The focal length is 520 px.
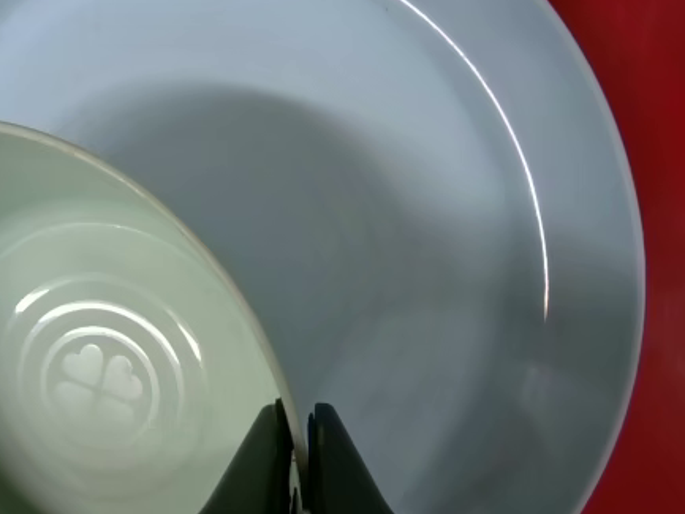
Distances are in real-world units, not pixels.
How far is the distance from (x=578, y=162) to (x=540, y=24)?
1.12 inches

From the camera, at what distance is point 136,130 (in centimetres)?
11.9

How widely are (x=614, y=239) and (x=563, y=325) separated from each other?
0.79 inches

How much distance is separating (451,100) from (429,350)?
56mm

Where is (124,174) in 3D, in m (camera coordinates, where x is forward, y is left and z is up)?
(0.117, 0.052, 0.019)

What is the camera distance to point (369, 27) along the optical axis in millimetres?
112

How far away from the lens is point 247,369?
121mm

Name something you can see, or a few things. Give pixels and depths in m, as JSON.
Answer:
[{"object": "mint bowl", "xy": [34, 358], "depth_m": 0.123}, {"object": "blue plate", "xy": [461, 201], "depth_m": 0.115}]

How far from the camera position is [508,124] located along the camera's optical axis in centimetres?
11.0

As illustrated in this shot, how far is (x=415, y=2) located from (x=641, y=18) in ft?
0.164

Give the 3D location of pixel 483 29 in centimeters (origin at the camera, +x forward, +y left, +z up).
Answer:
(10.6, -2.9, 4.7)

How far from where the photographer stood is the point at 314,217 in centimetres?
11.9

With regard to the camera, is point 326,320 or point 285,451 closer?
point 285,451

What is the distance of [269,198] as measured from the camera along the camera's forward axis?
0.119 meters

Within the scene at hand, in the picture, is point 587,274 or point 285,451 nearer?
point 285,451

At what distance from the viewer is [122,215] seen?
11.6 centimetres

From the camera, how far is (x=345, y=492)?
0.204 feet

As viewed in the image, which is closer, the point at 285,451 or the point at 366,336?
the point at 285,451
